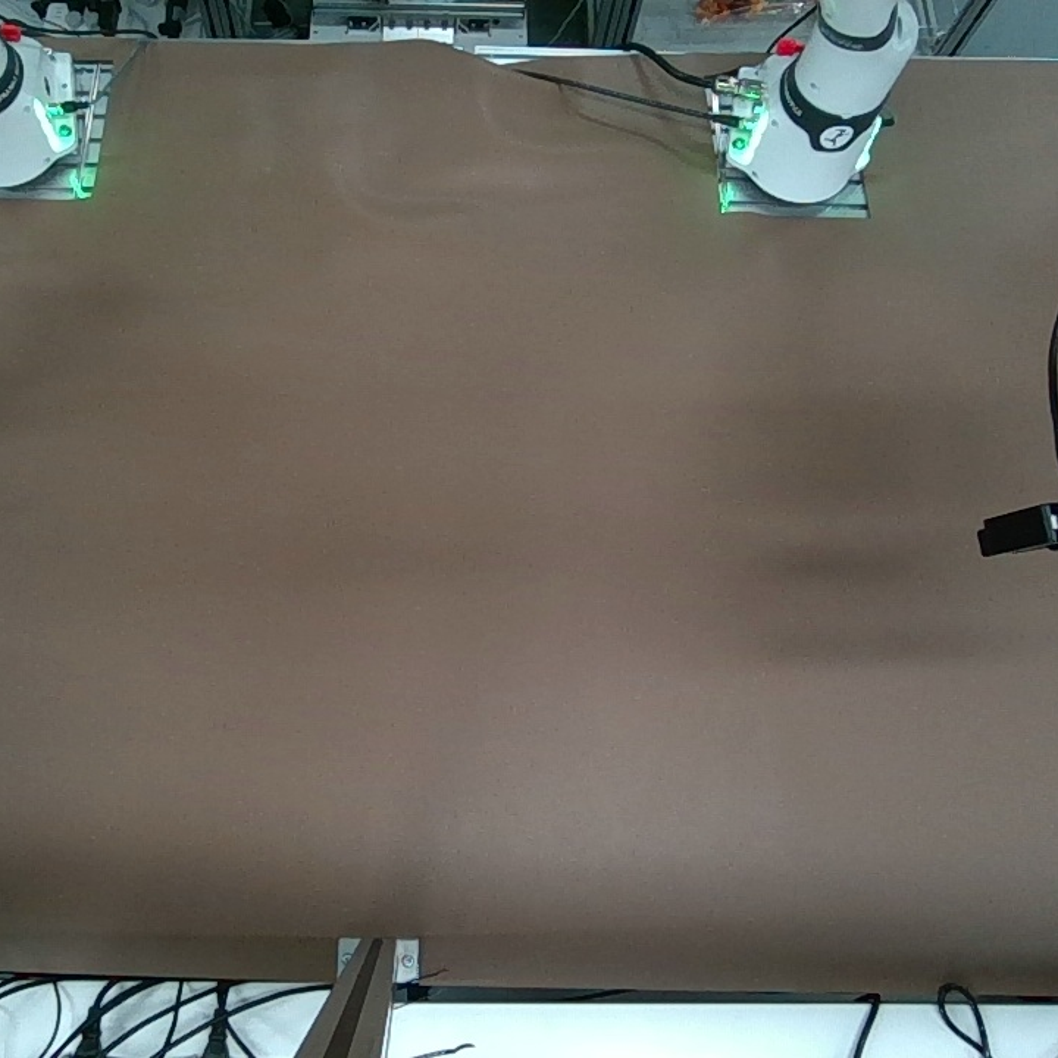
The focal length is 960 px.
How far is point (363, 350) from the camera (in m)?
1.18
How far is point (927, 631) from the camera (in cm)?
106.7
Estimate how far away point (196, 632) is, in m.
1.06
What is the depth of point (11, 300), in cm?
120.3
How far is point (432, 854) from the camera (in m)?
0.99
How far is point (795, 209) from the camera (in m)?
1.25
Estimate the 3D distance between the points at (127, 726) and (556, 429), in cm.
59.5
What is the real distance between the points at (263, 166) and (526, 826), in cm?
88.4
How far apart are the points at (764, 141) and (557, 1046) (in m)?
1.08
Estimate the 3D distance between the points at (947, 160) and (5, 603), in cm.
131.3
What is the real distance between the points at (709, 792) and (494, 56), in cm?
96.6
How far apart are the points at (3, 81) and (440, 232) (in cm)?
54.9
